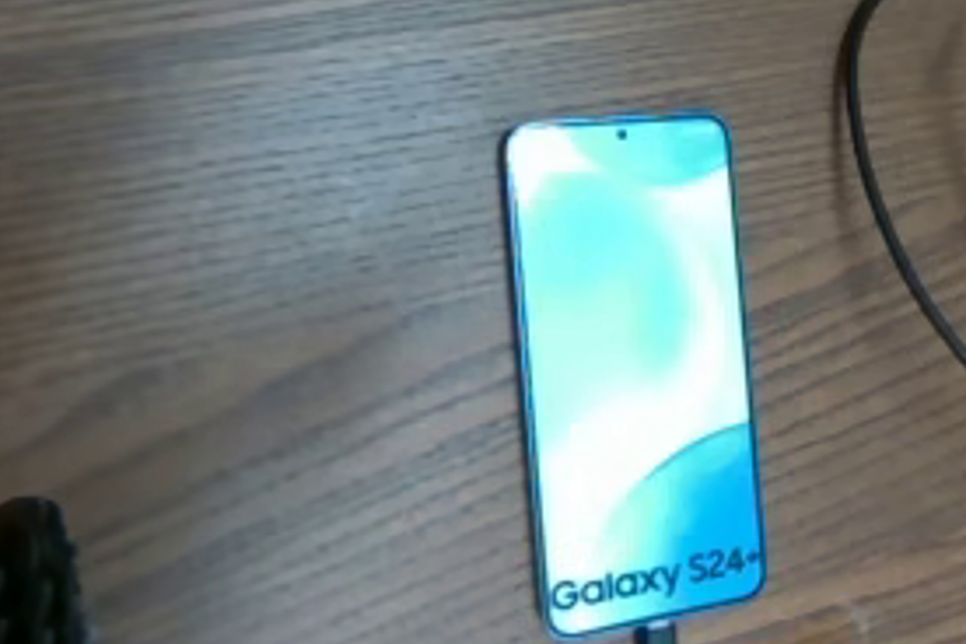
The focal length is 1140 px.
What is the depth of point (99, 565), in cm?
30.9
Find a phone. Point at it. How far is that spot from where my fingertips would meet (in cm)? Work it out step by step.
Where the fingertips would meet: pixel (618, 562), depth: about 9.5 cm
Phone: pixel (614, 180), depth: about 35.9 cm
Forward = object depth - fingertip depth = 35.9 - 9.5 = 26.4 cm
Right of the fingertips: about -0.4 cm
Down from the fingertips: about -2.7 cm
Total distance = sqrt(forward^2 + right^2 + down^2) = sqrt(26.4^2 + (-0.4)^2 + (-2.7)^2) = 26.5 cm
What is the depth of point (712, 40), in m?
0.38
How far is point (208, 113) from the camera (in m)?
0.33
